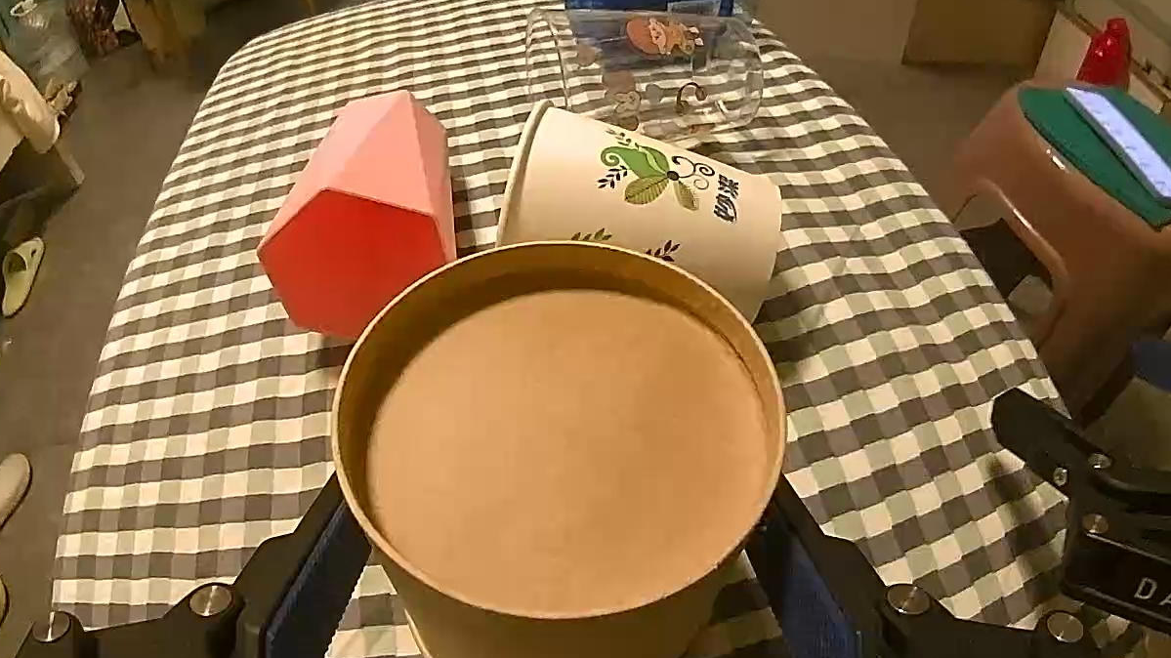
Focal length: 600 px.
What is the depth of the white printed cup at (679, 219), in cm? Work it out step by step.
Actual span ≈ 8.1 cm
Endpoints: (511, 168), (777, 249)
Span in the image = √((777 − 511)² + (249 − 168)²) = 278 px
Depth = focal length × actual span ÷ span in the image = 600 × 8.1 ÷ 278 = 17.5 cm
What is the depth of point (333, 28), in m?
0.405
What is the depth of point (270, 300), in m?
0.231
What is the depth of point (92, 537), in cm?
16.5
